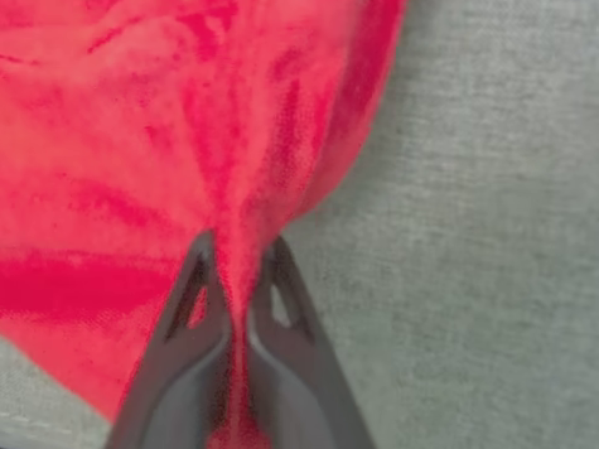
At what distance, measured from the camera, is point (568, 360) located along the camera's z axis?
0.13 metres

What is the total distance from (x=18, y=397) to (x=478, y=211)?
122mm

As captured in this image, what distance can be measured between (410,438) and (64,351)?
0.08 metres

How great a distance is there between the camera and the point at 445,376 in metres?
0.14

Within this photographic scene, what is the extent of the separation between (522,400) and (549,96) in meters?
0.06

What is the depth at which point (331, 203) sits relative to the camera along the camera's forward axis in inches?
5.20

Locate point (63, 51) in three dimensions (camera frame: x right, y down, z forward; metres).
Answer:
(-0.051, -0.038, 0.128)

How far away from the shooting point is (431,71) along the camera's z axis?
0.13 metres

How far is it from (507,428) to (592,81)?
0.07 meters

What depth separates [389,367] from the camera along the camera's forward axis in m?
0.14

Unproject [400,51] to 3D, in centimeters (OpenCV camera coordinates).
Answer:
(2.0, -3.6, 12.9)

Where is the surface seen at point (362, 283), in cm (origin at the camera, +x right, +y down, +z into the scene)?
(1.3, 1.2, 13.4)

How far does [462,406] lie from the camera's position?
13.6cm

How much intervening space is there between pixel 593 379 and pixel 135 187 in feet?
0.34

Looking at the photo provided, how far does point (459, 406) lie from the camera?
136 millimetres

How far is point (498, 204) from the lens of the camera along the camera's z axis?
13.0cm

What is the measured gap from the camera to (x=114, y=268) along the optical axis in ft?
0.45

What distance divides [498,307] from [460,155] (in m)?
0.03
